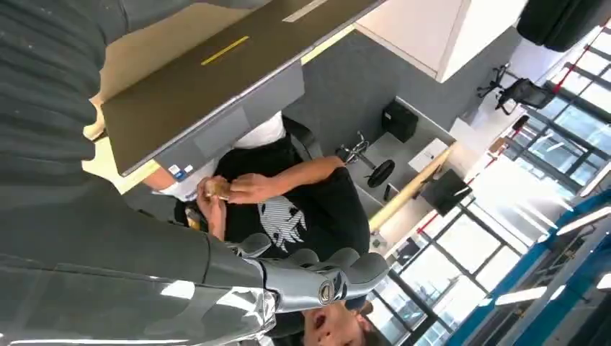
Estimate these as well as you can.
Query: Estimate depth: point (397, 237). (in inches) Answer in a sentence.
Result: In camera coordinates, point (397, 237) has a depth of 116.6 in.
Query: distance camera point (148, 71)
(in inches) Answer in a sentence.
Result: Point (148, 71) appears at a camera distance of 18.7 in.
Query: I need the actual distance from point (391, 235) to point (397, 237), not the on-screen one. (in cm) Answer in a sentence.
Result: Measured point to point, point (391, 235) and point (397, 237) are 5.7 cm apart.
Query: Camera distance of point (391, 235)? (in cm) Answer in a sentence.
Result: Point (391, 235) appears at a camera distance of 297.0 cm.
